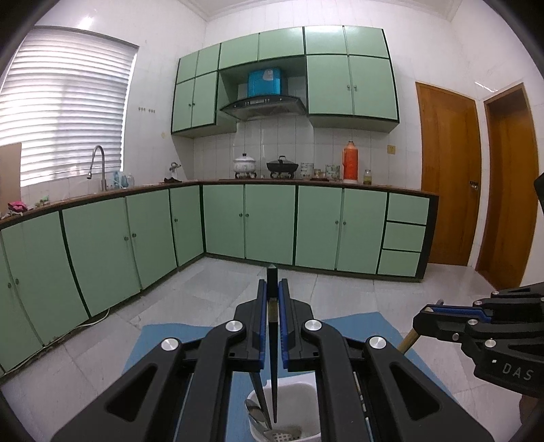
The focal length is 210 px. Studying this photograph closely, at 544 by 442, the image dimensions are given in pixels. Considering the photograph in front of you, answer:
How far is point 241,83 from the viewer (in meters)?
1.996

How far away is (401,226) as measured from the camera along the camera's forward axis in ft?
4.657

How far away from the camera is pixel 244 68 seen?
63.71 inches

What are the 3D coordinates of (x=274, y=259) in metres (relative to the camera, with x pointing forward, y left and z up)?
(1.856, -0.016, -0.243)

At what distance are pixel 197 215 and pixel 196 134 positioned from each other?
1.045m

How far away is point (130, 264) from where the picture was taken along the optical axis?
1175 millimetres

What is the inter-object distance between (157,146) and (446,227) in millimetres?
3270

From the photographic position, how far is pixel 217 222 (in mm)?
1949

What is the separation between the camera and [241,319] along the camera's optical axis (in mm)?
87

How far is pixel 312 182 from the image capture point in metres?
1.571

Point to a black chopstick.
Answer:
[273,381]

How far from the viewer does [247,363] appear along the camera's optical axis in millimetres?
66

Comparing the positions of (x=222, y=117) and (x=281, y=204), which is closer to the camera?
(x=281, y=204)

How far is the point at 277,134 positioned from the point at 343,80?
93.8cm

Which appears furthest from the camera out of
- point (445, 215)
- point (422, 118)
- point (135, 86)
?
point (445, 215)

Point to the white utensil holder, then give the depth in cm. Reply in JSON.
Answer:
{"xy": [302, 391], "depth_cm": 16.6}

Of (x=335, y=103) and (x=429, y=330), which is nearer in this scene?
(x=429, y=330)

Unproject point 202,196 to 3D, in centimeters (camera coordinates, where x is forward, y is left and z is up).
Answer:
(192.7, 67.8, 34.9)

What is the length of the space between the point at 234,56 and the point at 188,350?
235.9cm
